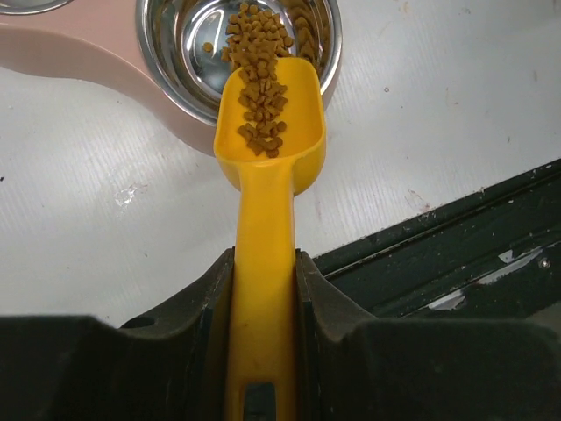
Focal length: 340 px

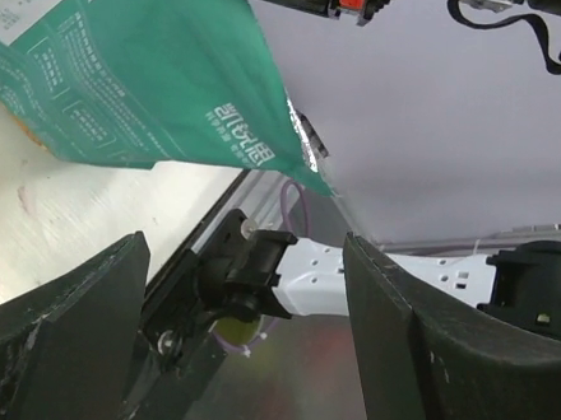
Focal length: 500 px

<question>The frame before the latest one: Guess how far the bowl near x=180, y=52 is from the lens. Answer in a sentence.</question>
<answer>That's 24.3cm.</answer>
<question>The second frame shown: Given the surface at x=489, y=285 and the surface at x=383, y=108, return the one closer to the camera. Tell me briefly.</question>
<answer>The surface at x=489, y=285, I think.</answer>
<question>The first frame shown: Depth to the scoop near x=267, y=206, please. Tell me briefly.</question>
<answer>Roughly 14.2cm.</answer>
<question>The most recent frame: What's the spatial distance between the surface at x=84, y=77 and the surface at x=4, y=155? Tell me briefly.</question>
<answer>Estimated: 24.7cm.</answer>
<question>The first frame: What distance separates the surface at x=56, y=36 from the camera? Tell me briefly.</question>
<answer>Approximately 20.8cm.</answer>
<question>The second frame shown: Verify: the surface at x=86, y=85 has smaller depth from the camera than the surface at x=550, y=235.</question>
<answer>Yep</answer>
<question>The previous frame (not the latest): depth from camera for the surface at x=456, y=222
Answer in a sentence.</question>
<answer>The camera is 32.6cm from the surface at x=456, y=222.</answer>
